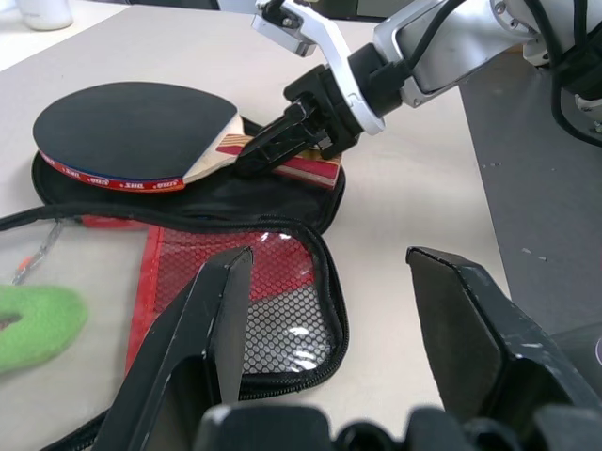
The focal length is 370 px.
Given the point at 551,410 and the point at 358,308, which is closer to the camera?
the point at 551,410

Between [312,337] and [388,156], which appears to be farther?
[388,156]

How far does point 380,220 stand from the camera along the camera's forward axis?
300 millimetres

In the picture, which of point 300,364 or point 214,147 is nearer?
point 300,364

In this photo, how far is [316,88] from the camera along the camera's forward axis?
252 millimetres

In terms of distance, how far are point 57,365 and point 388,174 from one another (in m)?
0.286

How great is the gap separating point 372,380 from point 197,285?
0.164m

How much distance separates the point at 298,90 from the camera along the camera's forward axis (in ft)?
0.857

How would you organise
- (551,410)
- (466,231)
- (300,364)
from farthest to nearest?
(466,231), (300,364), (551,410)

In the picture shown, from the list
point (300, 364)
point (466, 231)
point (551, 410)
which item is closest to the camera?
point (551, 410)

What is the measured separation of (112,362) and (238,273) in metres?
0.171

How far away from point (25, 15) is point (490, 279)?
885mm

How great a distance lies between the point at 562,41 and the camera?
8.23 inches

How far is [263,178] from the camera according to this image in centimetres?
31.3

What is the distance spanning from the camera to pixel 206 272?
0.078 metres

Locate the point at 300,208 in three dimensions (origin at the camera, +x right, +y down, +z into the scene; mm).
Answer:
(-1, -14, 293)

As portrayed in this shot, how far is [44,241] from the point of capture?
10.84 inches

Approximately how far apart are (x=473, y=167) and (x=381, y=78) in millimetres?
168

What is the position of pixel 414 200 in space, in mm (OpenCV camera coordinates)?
(96, -21, 318)

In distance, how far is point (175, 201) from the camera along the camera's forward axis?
28.7 centimetres

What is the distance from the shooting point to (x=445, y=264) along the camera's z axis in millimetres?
83

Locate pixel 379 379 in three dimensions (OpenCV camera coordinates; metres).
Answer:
(0.043, 0.087, 0.208)

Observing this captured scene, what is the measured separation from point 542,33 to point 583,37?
20 millimetres
